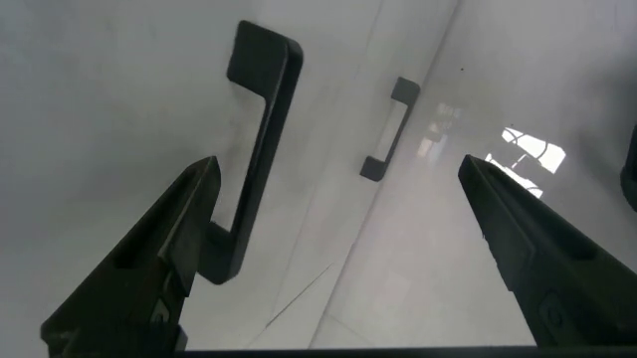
(1) Am I right that the spot at (x=180, y=25) is closer to the camera than the spot at (x=607, y=132), or not? Write 1 for yes and 0 for no.
Solution: 1
(2) Tell me how far into the scene the spot at (x=355, y=137) sits, measured from the camera.
Solution: 27.6 cm
(3) Tell me the distance between the spot at (x=610, y=58) and the spot at (x=355, y=137).
Solution: 36.9 cm
(4) Not the pixel distance, the real one: how far is the spot at (x=105, y=217) from the spot at (x=218, y=134)?
Solution: 5.1 cm
(5) How far is the spot at (x=305, y=301) from me, looking through this camera?
Solution: 38.0 cm
